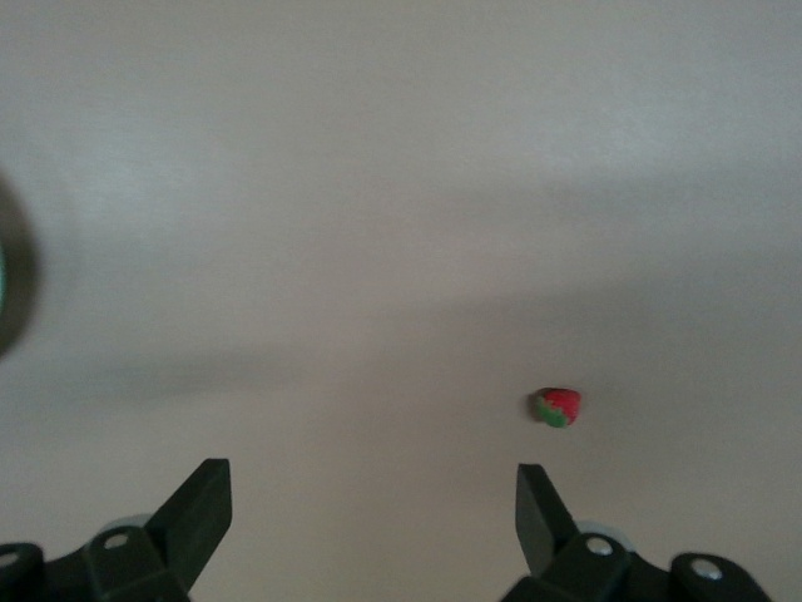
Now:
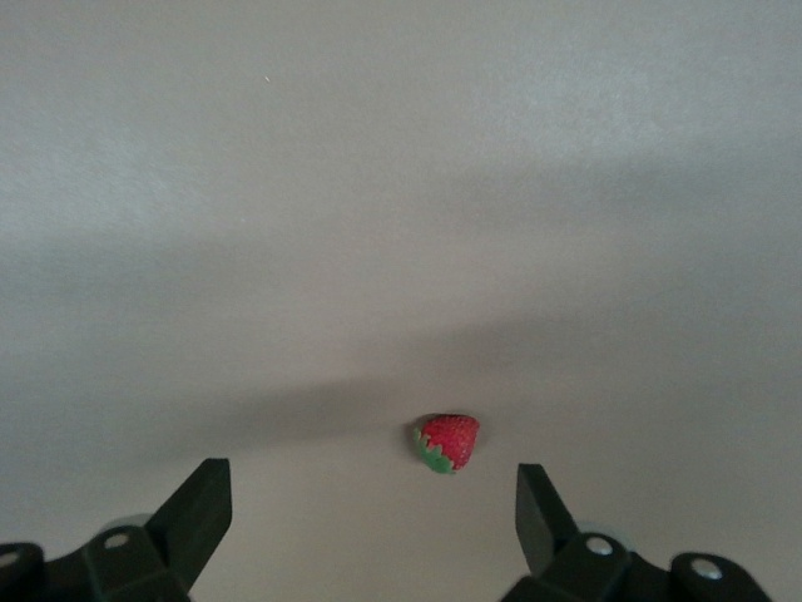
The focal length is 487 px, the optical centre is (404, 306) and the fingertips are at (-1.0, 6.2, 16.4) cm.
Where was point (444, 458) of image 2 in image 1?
[563, 416]
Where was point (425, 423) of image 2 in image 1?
[544, 393]
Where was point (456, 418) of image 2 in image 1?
[564, 391]
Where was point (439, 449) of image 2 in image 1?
[560, 410]
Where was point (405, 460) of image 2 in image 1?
[526, 420]
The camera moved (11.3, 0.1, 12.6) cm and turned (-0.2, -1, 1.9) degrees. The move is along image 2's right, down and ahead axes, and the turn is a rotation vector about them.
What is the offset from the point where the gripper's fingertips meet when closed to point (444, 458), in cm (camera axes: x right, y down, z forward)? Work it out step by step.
Match in image 1: (563, 416)
Lens distortion: small
With the camera's turn undone = (563, 416) rotated by (0.2, 1, -1.9) degrees = (576, 409)
Disparity in x = 576 - 444 = 132 px
Pixels from centre = 576 - 404 = 172 px
Depth = (focal length * move right - pixels from centre * move ahead) / disparity = (487 * 11.3 - 172 * 12.6) / 132 = (5503.1 - 2167.2) / 132 = 3335.9 / 132 = 25.3 cm
Right of the camera = (x - centre x) * depth / focal length = (444 - 404) * 25.3 / 487 = 2.1 cm
Down from the camera = (y - centre y) * depth / focal length = (458 - 306) * 25.3 / 487 = 7.9 cm
Offset = (right, down, depth) - fingertips = (2.1, 7.9, 25.3) - (-1.0, 6.2, 16.4) = (3.1, 1.7, 8.9) cm
Is that point where the fingertips would close? no
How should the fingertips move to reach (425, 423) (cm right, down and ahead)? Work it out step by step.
Match in image 1: (544, 393)
Lens distortion: small
With the camera's turn undone = (544, 393) rotated by (0.2, 1, -1.9) degrees = (556, 387)
Disparity in x = 556 - 425 = 131 px
Pixels from centre = 556 - 404 = 152 px
Depth = (focal length * move right - pixels from centre * move ahead) / disparity = (487 * 11.3 - 152 * 12.6) / 131 = (5503.1 - 1915.2) / 131 = 3587.9 / 131 = 27.4 cm
Right of the camera = (x - centre x) * depth / focal length = (425 - 404) * 27.4 / 487 = 1.2 cm
Down from the camera = (y - centre y) * depth / focal length = (423 - 306) * 27.4 / 487 = 6.6 cm
Offset = (right, down, depth) - fingertips = (1.2, 6.6, 27.4) - (-1.0, 6.2, 16.4) = (2.2, 0.4, 11.0) cm
Is that point where the fingertips would close? no
